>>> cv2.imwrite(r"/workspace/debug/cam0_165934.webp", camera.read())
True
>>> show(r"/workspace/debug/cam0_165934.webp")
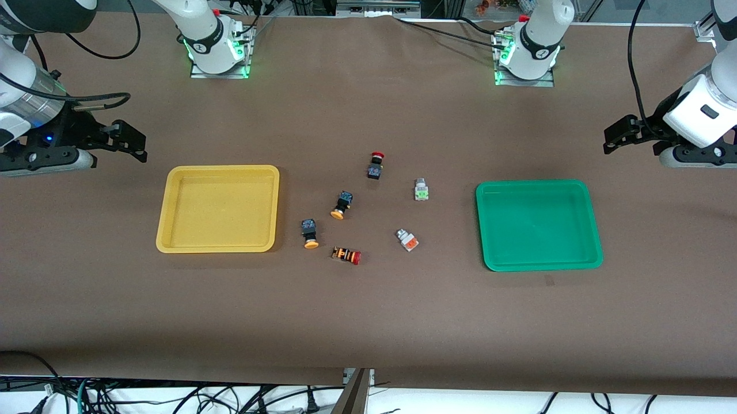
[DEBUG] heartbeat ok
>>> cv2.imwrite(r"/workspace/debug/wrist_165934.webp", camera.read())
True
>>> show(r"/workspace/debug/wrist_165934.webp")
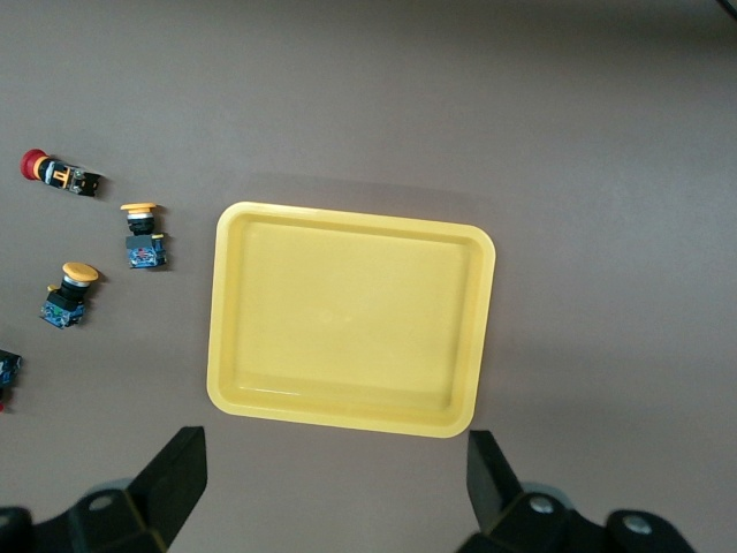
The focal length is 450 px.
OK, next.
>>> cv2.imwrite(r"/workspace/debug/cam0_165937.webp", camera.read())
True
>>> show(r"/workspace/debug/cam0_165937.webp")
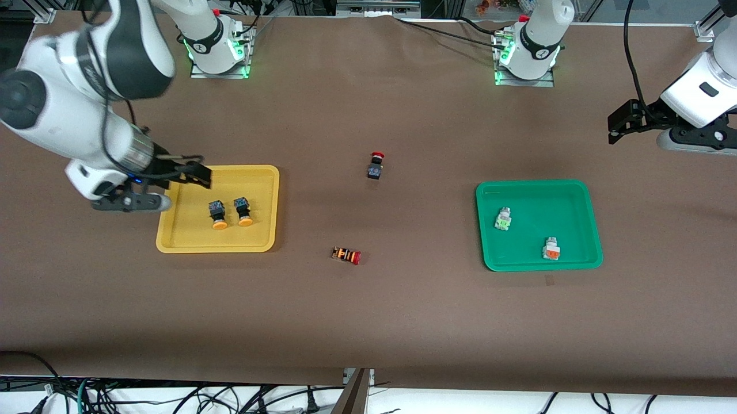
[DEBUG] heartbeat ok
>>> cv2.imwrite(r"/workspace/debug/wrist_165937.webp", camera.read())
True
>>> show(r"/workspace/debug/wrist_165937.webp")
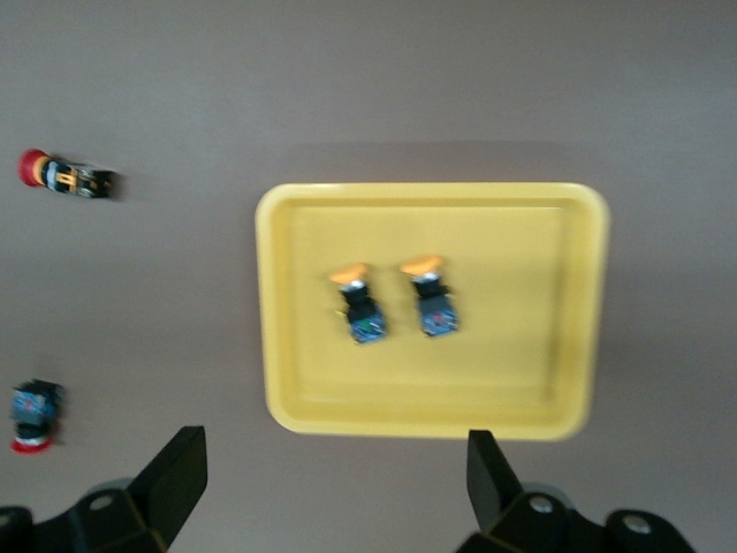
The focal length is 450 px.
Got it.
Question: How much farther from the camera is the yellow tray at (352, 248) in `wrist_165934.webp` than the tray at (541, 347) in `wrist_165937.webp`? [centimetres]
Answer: 8.4

